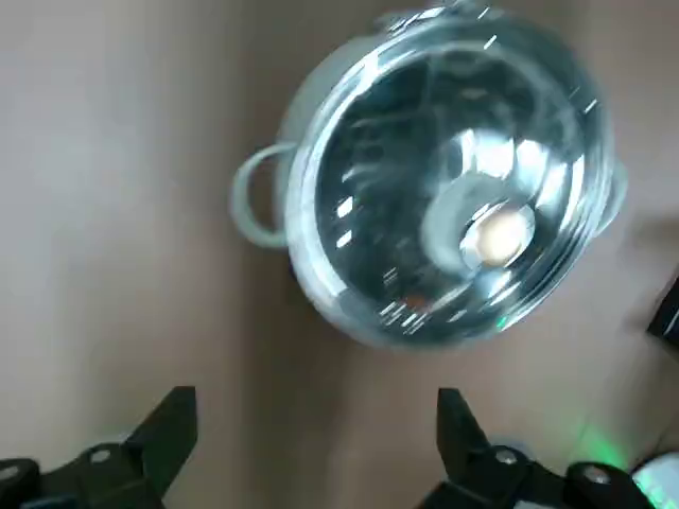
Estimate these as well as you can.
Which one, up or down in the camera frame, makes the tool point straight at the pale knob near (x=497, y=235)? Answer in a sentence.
In the camera picture, the jaws need to travel toward the pale knob near (x=497, y=235) by going up.
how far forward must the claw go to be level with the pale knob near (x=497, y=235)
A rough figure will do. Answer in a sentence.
In the gripper's forward direction, the gap from the tips to the pale knob near (x=497, y=235) measures 12 centimeters.
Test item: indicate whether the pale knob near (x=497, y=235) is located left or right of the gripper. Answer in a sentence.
With respect to the fingers, the pale knob near (x=497, y=235) is located on the right.
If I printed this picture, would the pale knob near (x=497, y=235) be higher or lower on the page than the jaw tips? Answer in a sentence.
In the picture, the pale knob near (x=497, y=235) appears higher than the jaw tips.
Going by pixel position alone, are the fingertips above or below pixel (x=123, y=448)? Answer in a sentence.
The fingertips appear above pixel (x=123, y=448) in the image.
